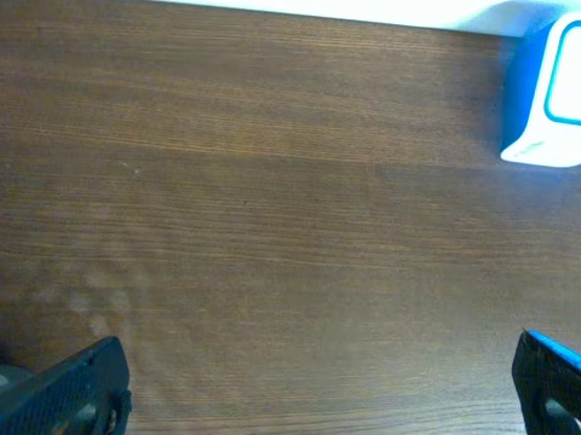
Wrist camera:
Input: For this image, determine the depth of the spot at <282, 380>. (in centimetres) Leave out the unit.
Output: 37.2
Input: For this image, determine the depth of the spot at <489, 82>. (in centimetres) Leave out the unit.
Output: 41.0
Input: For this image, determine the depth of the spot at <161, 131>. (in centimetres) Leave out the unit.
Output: 39.1
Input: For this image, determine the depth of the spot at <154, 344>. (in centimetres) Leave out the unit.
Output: 37.1
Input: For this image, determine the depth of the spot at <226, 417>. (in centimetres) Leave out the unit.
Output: 36.7
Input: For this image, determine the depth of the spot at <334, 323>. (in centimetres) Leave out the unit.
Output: 37.9
